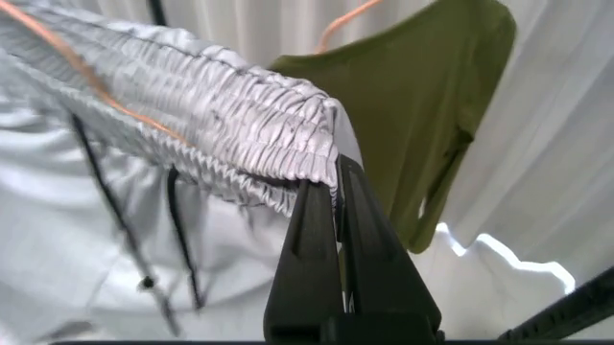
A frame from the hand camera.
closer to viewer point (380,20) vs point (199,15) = point (380,20)
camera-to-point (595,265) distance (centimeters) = 108
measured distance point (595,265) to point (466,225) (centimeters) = 44
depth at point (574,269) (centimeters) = 114
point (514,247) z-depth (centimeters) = 119
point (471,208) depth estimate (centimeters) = 113
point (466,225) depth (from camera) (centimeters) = 119
